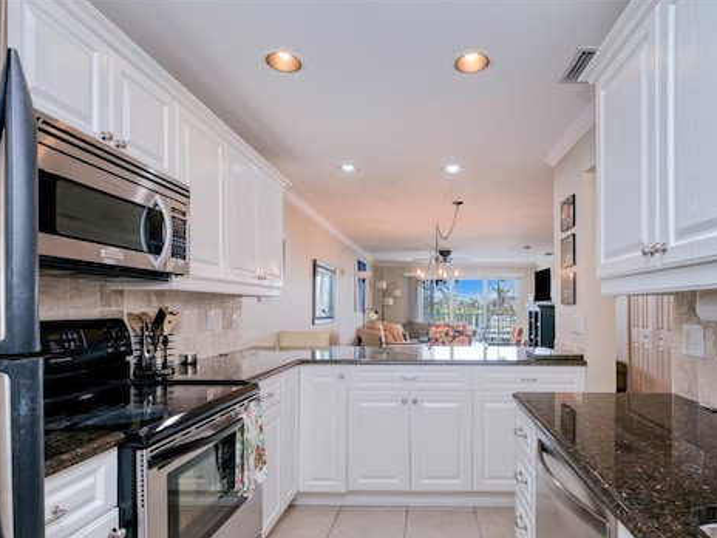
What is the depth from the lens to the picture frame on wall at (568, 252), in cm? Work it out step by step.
Opposite edges: (568, 234), (568, 267)
Actual span parallel to the image plane ≈ 24.6 cm
Span in the image = 267 - 234 = 33 px
Focal length ≈ 460 px
Depth = focal length · actual span / span in the image = 460 · 24.6 / 33 = 342.9 cm
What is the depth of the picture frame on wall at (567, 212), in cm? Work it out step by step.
Opposite edges: (567, 196), (567, 231)
Actual span parallel to the image plane ≈ 25.7 cm
Span in the image = 231 - 196 = 35 px
Depth = focal length · actual span / span in the image = 460 · 25.7 / 35 = 337.8 cm
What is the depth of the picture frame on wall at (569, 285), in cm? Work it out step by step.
Opposite edges: (569, 269), (569, 305)
Actual span parallel to the image plane ≈ 27.1 cm
Span in the image = 305 - 269 = 36 px
Depth = focal length · actual span / span in the image = 460 · 27.1 / 36 = 346.3 cm
